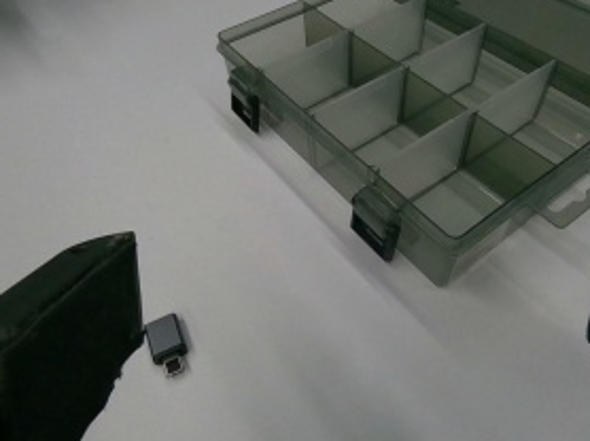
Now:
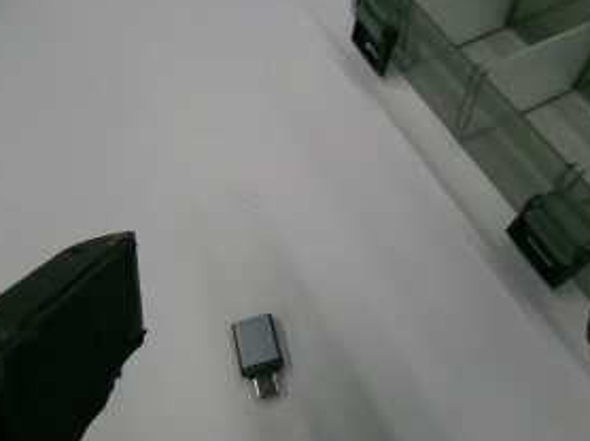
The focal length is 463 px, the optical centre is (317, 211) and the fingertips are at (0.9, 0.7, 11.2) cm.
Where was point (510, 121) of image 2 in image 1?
[333, 146]
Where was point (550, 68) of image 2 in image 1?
[372, 109]
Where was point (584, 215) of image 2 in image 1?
[383, 198]
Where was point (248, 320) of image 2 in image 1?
[157, 319]
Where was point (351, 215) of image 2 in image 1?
[237, 234]
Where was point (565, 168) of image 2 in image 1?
[367, 169]
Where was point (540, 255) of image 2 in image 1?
[374, 239]
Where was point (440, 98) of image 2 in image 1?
[299, 142]
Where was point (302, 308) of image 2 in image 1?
[200, 306]
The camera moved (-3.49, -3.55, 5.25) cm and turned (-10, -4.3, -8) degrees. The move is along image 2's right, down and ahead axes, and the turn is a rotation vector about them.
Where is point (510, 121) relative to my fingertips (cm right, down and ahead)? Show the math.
Match in image 1: (333, 146)
Lens distortion: small
Corrected for the turn = (333, 146) rotated by (10, 4.3, 8) degrees = (384, 66)
Shift in x = 384 − 510 = -126 px
Pixels from centre = 384 − 317 = 67 px
Depth = (focal length × move right − pixels from centre × move ahead) / shift = (463 × (-3.49) − 67 × 5.25) / (-126) = (-1615.87 − 351.75) / (-126) = -1967.62 / (-126) = 15.6 cm
Right of the camera = (x − centre x) × depth / focal length = (510 − 317) × 15.6 / 463 = 6.5 cm
Down from the camera = (y − centre y) × depth / focal length = (121 − 211) × 15.6 / 463 = -3.0 cm
From the fingertips = (right, down, depth) − fingertips = (6.5, -3.0, 15.6) − (0.9, 0.7, 11.2) = (5.6, -3.7, 4.4) cm
Would the fingertips close on that exact spot? no
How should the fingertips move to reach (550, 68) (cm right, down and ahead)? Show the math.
Match in image 1: (372, 109)
Lens distortion: small
Corrected for the turn = (372, 109) rotated by (10, 4.3, 8) degrees = (432, 30)
Shift in x = 432 − 550 = -118 px
Pixels from centre = 432 − 317 = 115 px
Depth = (focal length × move right − pixels from centre × move ahead) / shift = (463 × (-3.49) − 115 × 5.25) / (-118) = (-1615.87 − 603.75) / (-118) = -2219.62 / (-118) = 18.8 cm
Right of the camera = (x − centre x) × depth / focal length = (550 − 317) × 18.8 / 463 = 9.5 cm
Down from the camera = (y − centre y) × depth / focal length = (68 − 211) × 18.8 / 463 = -5.8 cm
From the fingertips = (right, down, depth) − fingertips = (9.5, -5.8, 18.8) − (0.9, 0.7, 11.2) = (8.6, -6.5, 7.6) cm
Would the fingertips close on that exact spot? no
